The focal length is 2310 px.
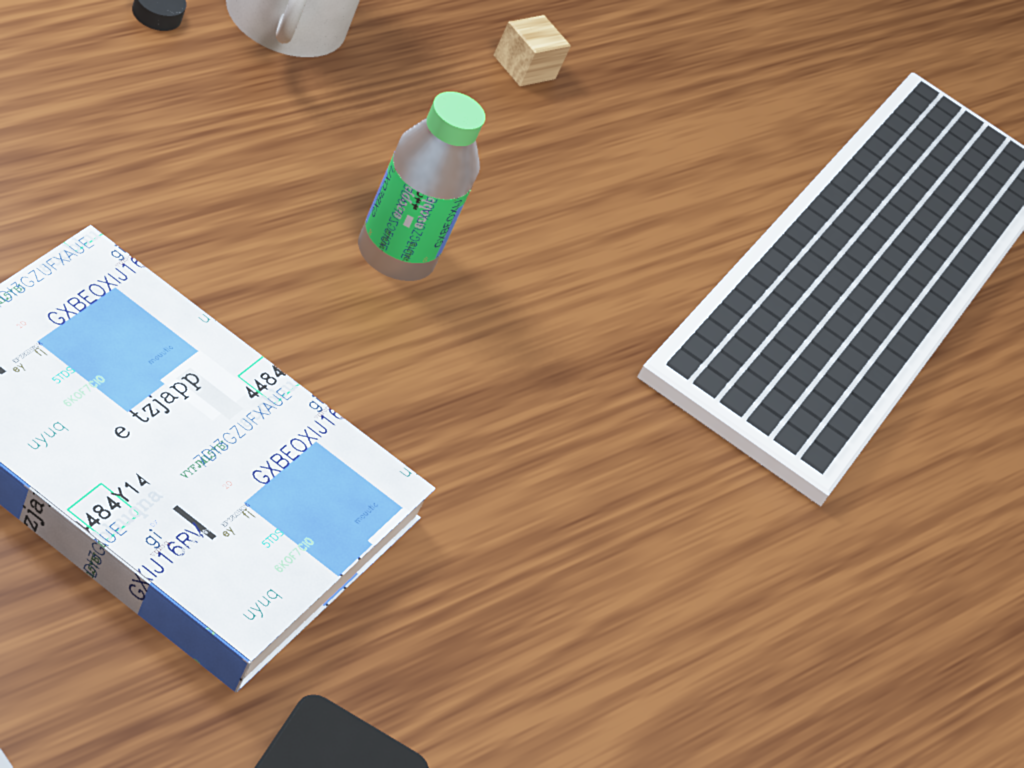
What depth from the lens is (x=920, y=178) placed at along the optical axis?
1.560m

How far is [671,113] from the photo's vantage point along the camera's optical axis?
5.052ft

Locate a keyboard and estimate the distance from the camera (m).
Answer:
(849, 290), 1.454 m

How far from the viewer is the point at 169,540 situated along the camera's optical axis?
3.653ft

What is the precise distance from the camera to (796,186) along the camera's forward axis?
1.534 meters

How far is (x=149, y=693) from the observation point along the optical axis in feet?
3.547

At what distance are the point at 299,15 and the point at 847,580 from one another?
463 mm

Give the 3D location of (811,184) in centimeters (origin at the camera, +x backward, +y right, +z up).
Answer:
(-151.8, 19.7, 13.1)

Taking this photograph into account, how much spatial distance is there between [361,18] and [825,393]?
391 millimetres

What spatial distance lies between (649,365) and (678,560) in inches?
5.27

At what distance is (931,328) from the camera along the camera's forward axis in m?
1.452

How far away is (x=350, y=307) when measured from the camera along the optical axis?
51.39 inches

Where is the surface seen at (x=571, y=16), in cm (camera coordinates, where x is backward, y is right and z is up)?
(-157.5, 4.1, 25.1)

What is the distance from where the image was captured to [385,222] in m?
1.313

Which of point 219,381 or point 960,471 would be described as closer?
point 219,381

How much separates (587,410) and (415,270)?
0.422 feet

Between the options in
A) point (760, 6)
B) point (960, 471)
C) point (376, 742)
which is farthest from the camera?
point (760, 6)

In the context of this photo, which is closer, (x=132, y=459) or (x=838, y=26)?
(x=132, y=459)

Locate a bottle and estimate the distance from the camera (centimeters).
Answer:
(424, 190), 128.7 centimeters
